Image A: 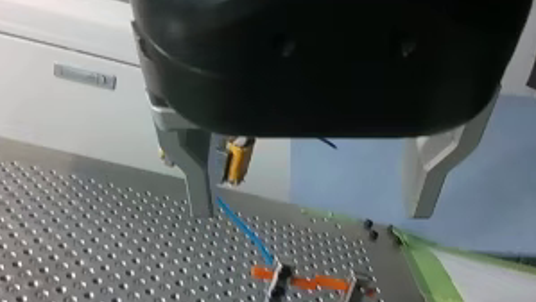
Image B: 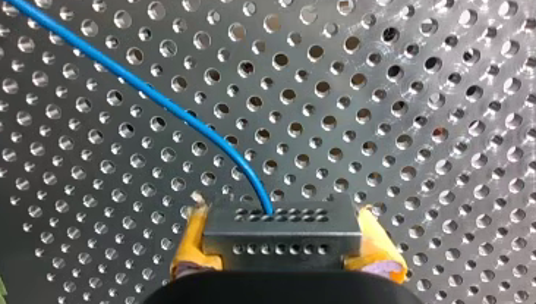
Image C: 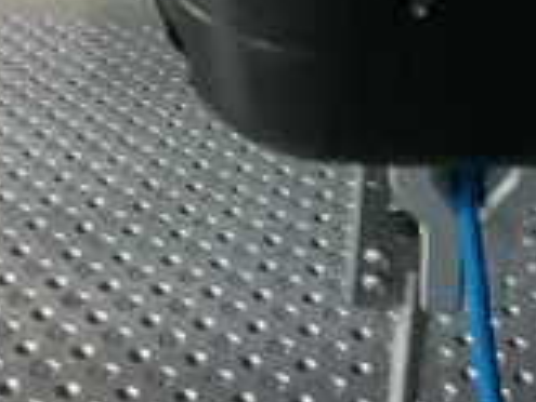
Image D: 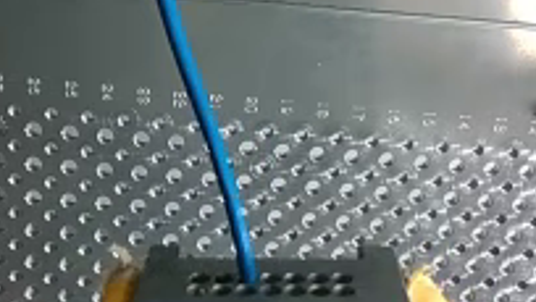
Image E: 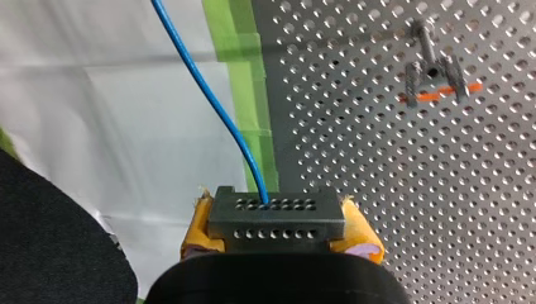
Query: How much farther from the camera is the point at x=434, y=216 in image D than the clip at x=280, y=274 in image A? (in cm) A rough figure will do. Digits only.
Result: 29
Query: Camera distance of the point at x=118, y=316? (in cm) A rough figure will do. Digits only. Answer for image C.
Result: 38
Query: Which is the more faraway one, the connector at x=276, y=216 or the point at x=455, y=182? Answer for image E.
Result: point at x=455, y=182
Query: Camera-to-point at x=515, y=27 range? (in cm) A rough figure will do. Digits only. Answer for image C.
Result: 8
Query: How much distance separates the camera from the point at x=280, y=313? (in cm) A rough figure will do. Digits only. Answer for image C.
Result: 39
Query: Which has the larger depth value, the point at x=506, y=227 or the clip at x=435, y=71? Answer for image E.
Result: point at x=506, y=227
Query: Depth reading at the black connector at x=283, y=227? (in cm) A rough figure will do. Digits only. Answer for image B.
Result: 11
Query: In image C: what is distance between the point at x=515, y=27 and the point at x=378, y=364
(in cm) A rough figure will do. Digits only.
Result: 29
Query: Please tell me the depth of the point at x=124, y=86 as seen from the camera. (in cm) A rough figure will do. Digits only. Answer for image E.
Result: 47
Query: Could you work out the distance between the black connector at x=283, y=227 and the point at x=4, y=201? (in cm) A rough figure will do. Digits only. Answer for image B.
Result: 25
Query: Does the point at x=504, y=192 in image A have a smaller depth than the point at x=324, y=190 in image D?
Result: No.
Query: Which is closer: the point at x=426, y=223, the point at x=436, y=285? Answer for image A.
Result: point at x=436, y=285
